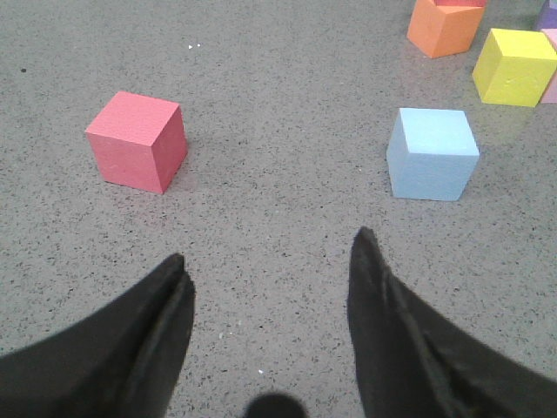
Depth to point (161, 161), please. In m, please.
0.374 m
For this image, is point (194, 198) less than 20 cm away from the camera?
no
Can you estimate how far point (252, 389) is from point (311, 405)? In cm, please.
3.9 cm
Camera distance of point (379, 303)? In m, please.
0.098 m
